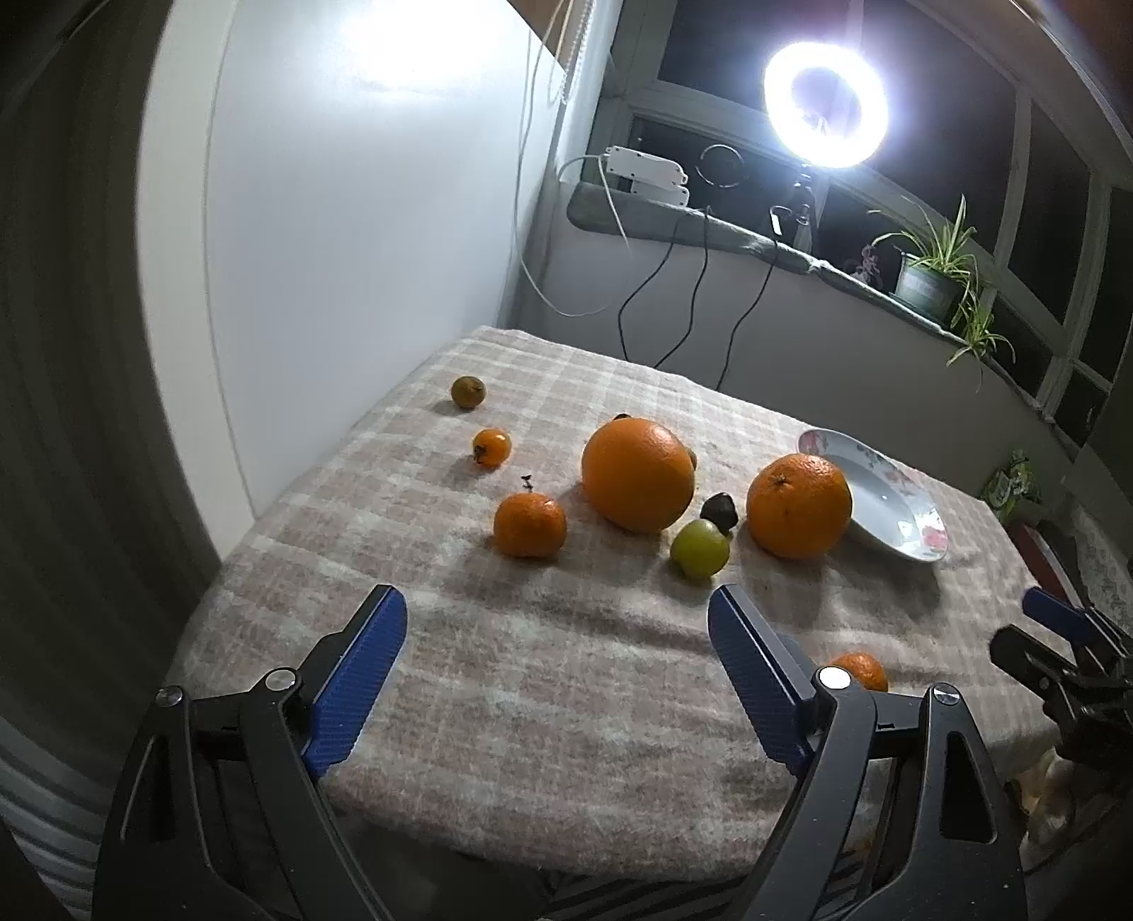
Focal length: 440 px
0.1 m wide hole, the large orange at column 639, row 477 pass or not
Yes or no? Yes.
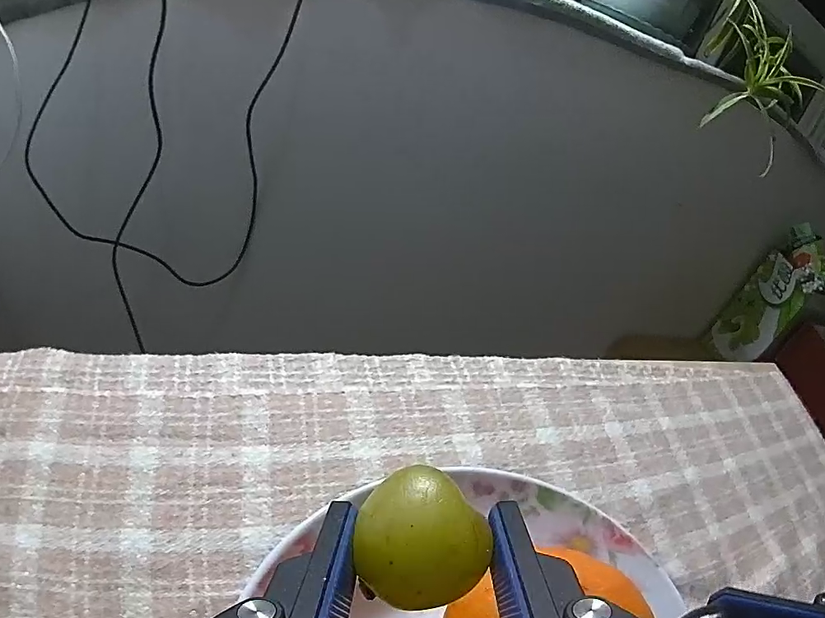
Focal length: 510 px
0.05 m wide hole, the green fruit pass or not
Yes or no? Yes.
